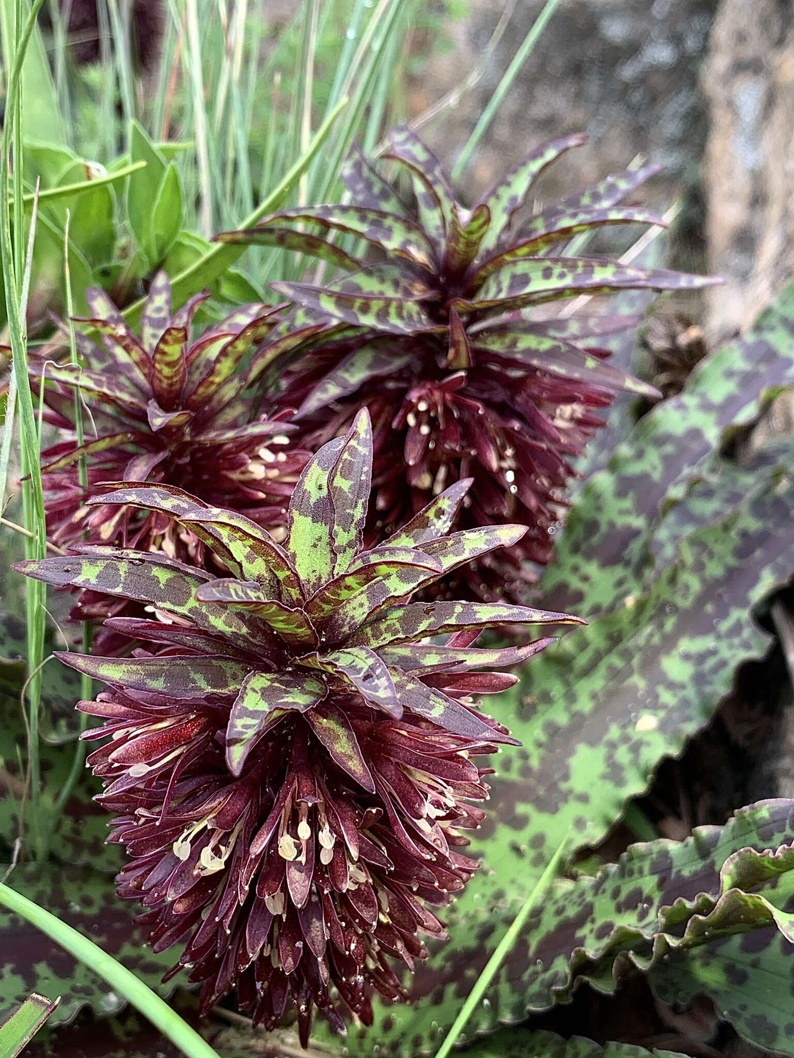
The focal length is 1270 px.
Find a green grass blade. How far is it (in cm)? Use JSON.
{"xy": [234, 252], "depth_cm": 25.0}
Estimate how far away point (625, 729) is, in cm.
25.0
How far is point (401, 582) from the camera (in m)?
0.17
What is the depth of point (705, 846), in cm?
21.0
